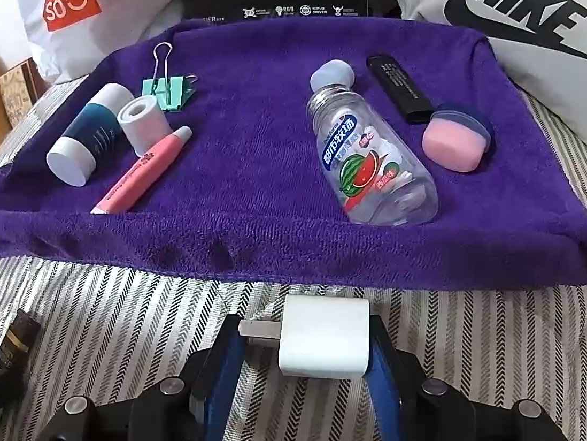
To increase the gap between the small white tape roll at (143, 123) and the white cube-shaped plug adapter at (324, 331) by moving only the small white tape roll at (143, 123), do I sweep it right or left in the image? Answer: left
After turning this image a quarter turn counterclockwise, is the white cube-shaped plug adapter at (324, 331) below or above the pink pen-like tube at (143, 174)? Answer: above
If this photo were flipped upside down, would the pink pen-like tube at (143, 174) appear below the white cube-shaped plug adapter at (324, 331)? Answer: yes
If the gripper always grabs whichever remaining object is closest to the camera, would it grab the pink pen-like tube at (143, 174) later than the white cube-shaped plug adapter at (324, 331)? Answer: yes
Suppose the photo is turned upside down. Does the white cube-shaped plug adapter at (324, 331) end up nearer the top than the pink pen-like tube at (143, 174)? Answer: yes
